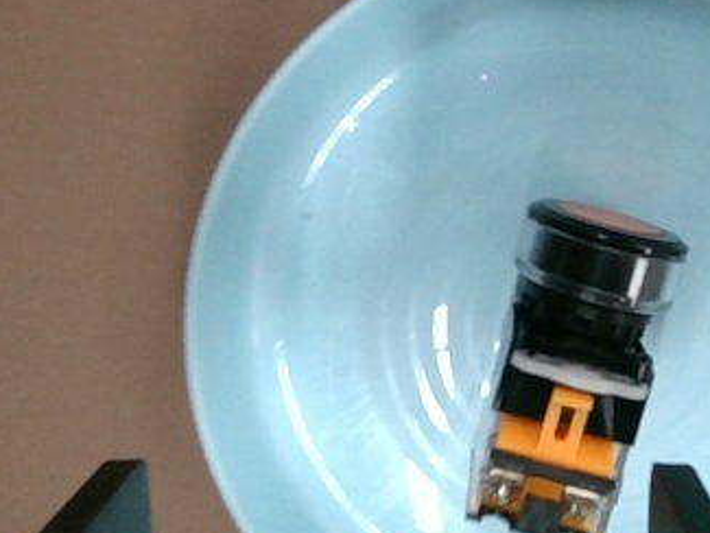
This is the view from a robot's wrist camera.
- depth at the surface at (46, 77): 21.2 cm
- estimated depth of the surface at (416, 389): 20.2 cm
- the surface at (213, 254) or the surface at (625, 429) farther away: the surface at (213, 254)
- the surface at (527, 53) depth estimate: 17.9 cm
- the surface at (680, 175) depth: 17.8 cm
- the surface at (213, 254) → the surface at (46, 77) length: 6.3 cm
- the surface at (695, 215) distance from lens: 18.0 cm
